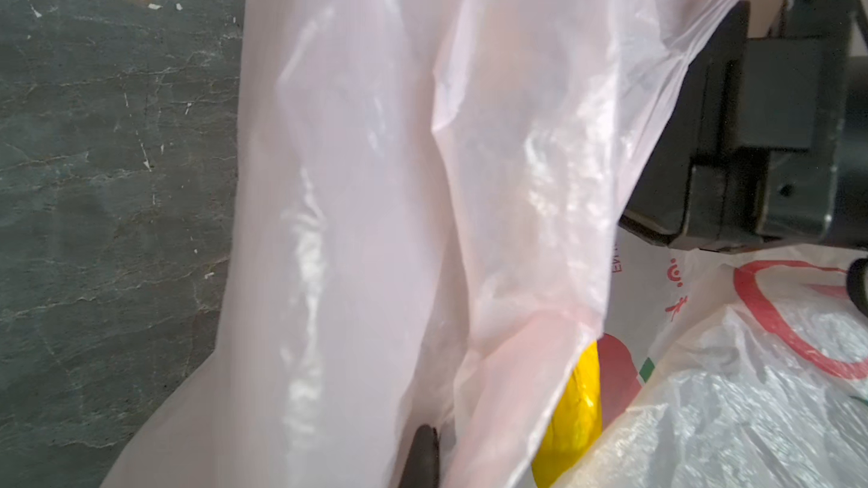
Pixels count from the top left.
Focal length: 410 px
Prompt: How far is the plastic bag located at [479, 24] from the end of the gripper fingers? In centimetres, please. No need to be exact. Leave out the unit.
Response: 9

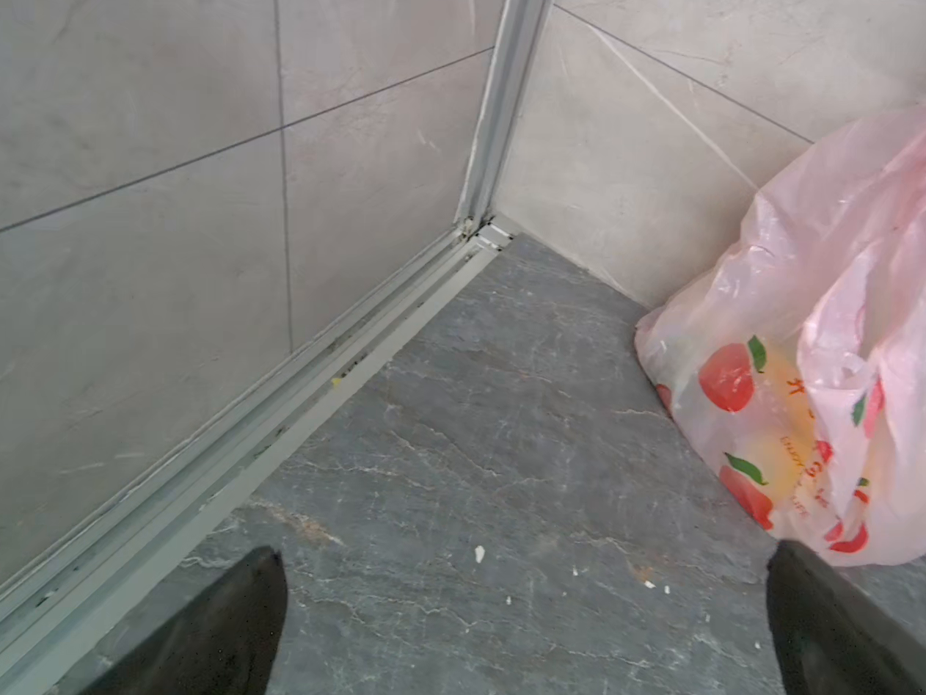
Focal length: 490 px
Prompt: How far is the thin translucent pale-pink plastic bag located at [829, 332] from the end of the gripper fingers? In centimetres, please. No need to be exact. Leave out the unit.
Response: 32

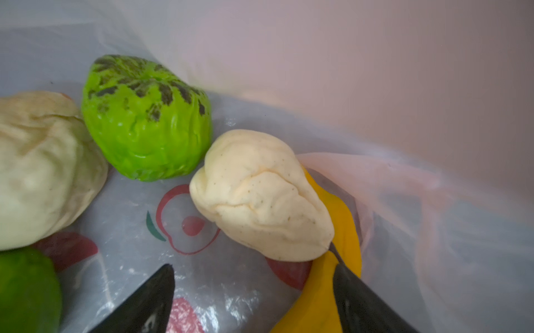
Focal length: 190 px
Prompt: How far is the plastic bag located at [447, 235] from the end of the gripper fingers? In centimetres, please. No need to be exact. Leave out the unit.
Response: 17

